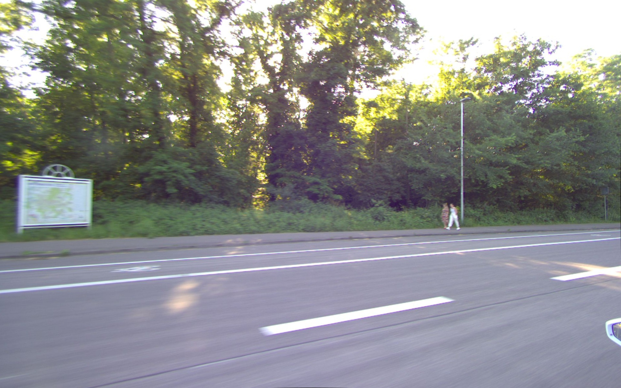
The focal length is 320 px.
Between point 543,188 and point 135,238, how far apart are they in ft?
93.5

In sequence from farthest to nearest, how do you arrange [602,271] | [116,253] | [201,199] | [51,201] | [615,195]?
[615,195] > [201,199] > [51,201] > [116,253] > [602,271]

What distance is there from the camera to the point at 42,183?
13.3 meters

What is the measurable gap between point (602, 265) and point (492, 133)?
725 inches

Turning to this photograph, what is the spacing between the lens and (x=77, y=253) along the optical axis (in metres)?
10.1

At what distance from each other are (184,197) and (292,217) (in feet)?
26.5

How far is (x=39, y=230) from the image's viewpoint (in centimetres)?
1301

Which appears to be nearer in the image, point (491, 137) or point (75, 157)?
point (75, 157)

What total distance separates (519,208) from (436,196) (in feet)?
28.4

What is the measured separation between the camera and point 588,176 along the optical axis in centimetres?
2809

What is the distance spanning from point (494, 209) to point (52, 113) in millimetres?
31865

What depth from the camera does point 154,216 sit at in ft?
49.5

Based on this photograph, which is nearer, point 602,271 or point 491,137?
point 602,271

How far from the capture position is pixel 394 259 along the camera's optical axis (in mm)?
8251

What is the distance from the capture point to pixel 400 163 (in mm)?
23121

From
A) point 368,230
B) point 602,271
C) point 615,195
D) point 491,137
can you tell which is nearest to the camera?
point 602,271

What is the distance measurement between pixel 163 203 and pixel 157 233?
3904 millimetres

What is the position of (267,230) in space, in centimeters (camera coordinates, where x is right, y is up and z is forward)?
(-235, -167, 1643)

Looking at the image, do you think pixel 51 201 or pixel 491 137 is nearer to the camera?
pixel 51 201

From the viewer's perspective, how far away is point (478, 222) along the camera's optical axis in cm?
2277

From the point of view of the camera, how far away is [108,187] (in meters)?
18.9

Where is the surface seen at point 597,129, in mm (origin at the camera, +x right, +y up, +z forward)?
(24560, 5580, 27488)

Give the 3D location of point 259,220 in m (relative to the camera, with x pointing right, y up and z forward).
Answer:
(-2.82, -1.22, 16.81)
